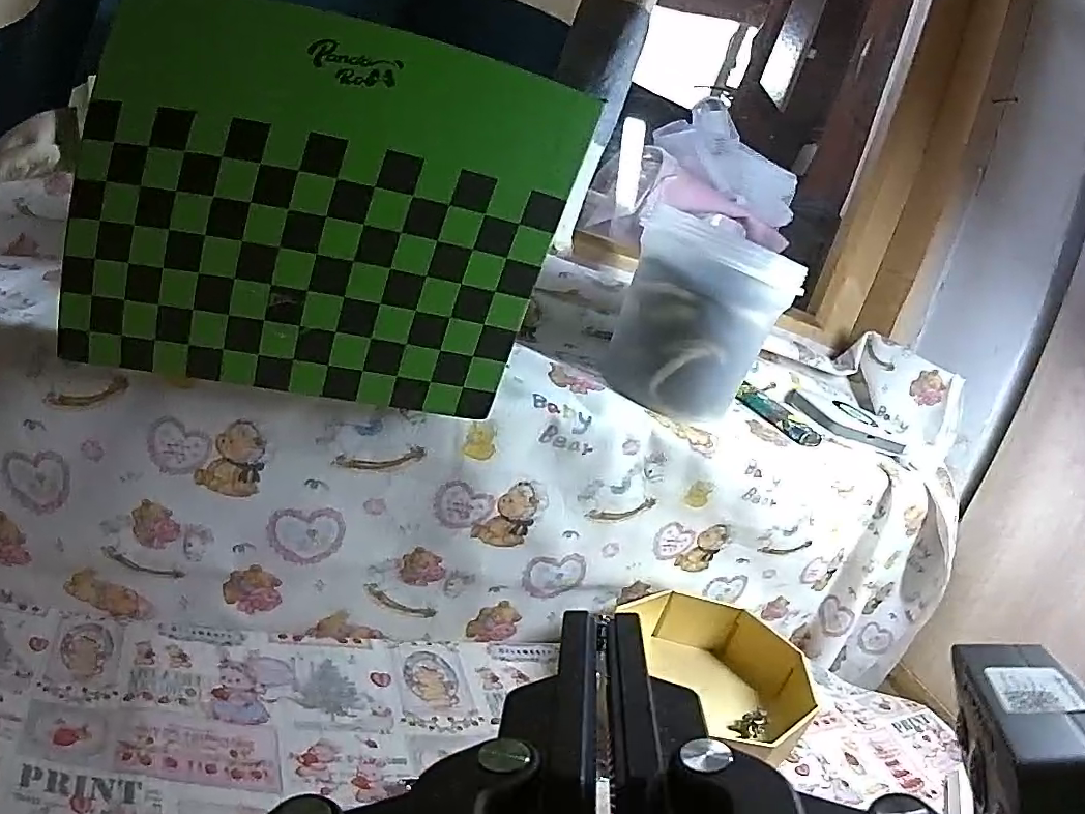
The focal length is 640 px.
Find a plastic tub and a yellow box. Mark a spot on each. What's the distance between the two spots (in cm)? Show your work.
Plastic tub: pixel (706, 294), depth ≈ 30.6 cm
Yellow box: pixel (711, 649), depth ≈ 39.2 cm
Gap in the image plane ≈ 20.4 cm
Depth gap = 39.2 - 30.6 = 8.6 cm
Straight-line distance = √(gap in the image plane² + depth gap²) = √(20.4² + 8.6²) = 22.1 cm
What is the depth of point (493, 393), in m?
0.243
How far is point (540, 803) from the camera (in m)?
0.075
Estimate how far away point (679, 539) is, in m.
0.361
